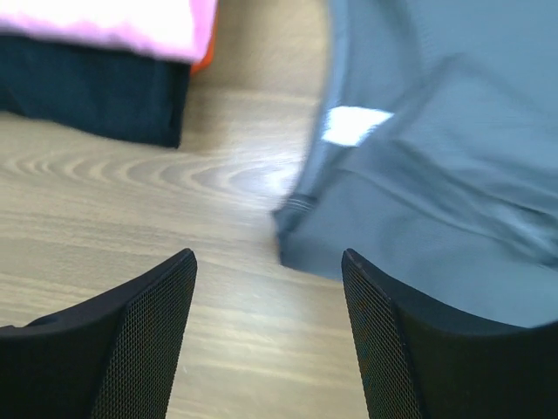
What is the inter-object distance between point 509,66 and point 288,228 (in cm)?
16.1

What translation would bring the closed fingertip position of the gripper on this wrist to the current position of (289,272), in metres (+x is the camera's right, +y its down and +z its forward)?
(0.012, 0.021, 0.078)

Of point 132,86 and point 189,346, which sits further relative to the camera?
point 189,346

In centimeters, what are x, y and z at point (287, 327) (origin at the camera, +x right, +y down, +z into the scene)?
(0.4, 7.7, 23.0)

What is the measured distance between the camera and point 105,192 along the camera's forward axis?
248mm

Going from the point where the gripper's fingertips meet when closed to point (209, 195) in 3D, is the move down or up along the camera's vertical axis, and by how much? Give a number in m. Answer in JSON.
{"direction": "up", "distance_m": 0.031}

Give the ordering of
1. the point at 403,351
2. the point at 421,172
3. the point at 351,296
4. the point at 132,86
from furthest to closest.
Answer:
the point at 421,172
the point at 132,86
the point at 351,296
the point at 403,351

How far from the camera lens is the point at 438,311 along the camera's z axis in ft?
0.263

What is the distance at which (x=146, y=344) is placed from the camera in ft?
0.317

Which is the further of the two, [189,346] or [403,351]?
[189,346]

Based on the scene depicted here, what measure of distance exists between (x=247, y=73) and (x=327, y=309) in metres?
0.164

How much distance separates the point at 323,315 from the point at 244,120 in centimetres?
13.9

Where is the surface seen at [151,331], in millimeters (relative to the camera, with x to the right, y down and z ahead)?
(-39, 35, 101)

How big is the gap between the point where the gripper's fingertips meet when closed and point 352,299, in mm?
41

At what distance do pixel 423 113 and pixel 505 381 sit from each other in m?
0.188

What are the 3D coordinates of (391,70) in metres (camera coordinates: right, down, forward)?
(0.067, -0.087, 0.207)

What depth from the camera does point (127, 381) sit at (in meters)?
0.086

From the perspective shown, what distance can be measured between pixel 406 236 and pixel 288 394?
13.4 cm

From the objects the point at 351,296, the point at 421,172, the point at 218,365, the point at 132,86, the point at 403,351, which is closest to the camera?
the point at 403,351

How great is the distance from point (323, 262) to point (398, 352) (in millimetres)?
141

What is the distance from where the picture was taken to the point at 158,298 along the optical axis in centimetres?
10.6

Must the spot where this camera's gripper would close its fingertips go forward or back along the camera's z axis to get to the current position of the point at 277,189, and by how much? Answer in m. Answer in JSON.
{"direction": "forward", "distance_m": 0.076}

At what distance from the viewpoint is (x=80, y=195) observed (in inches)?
9.92

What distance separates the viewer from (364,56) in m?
0.209

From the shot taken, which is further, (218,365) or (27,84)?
(218,365)

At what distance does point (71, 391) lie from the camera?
0.210ft

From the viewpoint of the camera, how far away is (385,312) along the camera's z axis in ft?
0.290
